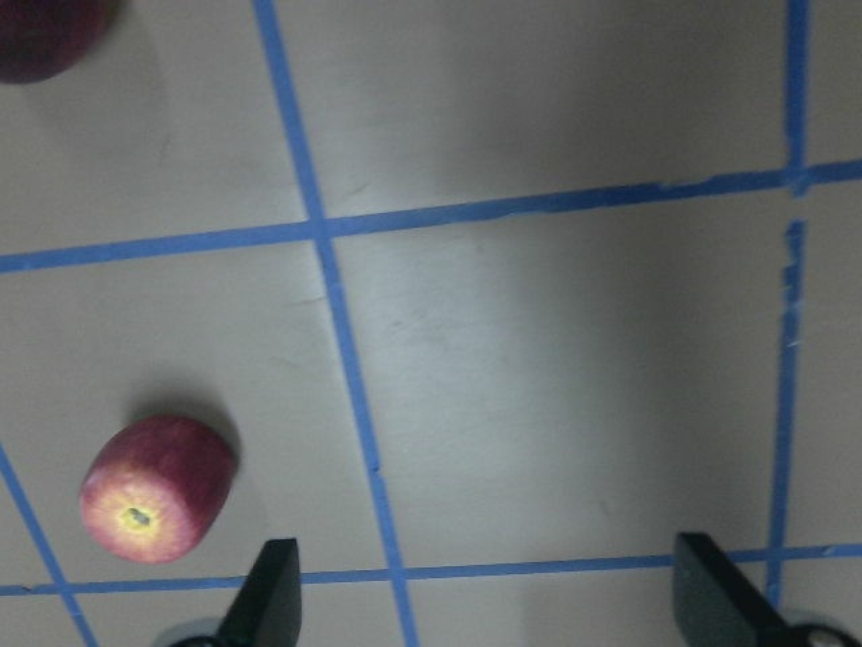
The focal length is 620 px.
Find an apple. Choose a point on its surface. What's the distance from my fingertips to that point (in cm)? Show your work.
Where the fingertips would meet: at (483, 550), depth ≈ 16.0 cm
Apple: at (156, 484), depth ≈ 32.6 cm
Forward = object depth - fingertip depth = 32.6 - 16.0 = 16.6 cm
Right of the fingertips ≈ -15.7 cm
Down from the fingertips ≈ 2.5 cm
Total distance = √(forward² + right² + down²) = √(16.6² + (-15.7)² + 2.5²) = 23.0 cm
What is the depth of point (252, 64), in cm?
29.6
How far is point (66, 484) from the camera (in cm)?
40.2
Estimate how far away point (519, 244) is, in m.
0.322
